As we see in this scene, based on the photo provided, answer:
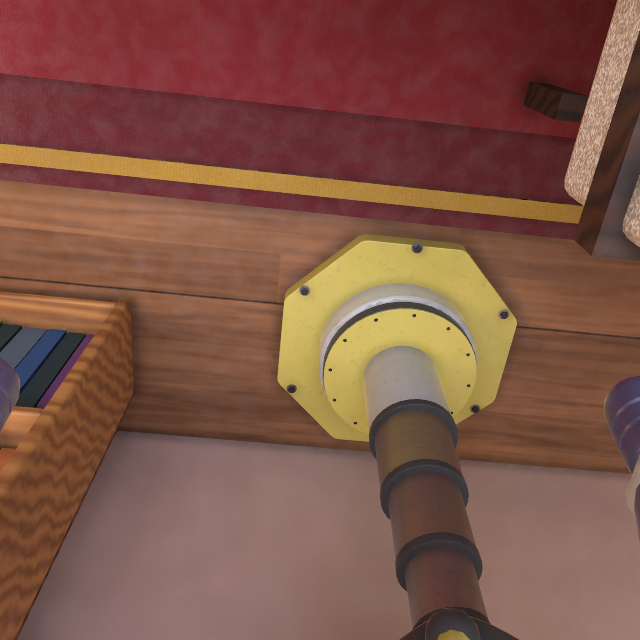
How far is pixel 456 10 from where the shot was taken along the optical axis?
1145 millimetres

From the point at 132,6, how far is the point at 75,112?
0.797 ft

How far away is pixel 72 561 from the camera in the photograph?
1.259m

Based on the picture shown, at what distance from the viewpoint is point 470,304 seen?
1419 mm

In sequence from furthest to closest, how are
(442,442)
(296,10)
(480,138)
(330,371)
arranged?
1. (330,371)
2. (480,138)
3. (296,10)
4. (442,442)

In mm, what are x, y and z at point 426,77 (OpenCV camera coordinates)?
(212, -483, 1200)

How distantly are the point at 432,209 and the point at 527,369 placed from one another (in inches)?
20.50

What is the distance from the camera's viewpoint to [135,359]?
1.540 metres

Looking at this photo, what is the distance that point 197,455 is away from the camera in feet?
5.215

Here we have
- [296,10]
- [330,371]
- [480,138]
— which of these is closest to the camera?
[296,10]

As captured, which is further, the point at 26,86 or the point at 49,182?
the point at 49,182

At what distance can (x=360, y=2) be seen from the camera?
1.139 m

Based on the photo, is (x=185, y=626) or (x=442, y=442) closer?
(x=442, y=442)

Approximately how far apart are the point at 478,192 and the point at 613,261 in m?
0.387

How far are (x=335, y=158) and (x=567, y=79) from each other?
487mm

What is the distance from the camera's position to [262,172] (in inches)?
50.70

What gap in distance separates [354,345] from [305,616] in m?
0.563

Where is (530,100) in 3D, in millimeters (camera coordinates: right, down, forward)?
(415, -433, 1187)

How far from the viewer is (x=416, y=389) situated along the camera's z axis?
46.65 inches

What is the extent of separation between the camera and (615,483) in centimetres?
167.3

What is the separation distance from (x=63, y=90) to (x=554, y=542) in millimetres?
1494

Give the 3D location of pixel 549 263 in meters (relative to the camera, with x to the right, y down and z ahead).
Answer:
(0.542, -0.133, 1.421)

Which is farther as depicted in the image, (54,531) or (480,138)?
(480,138)
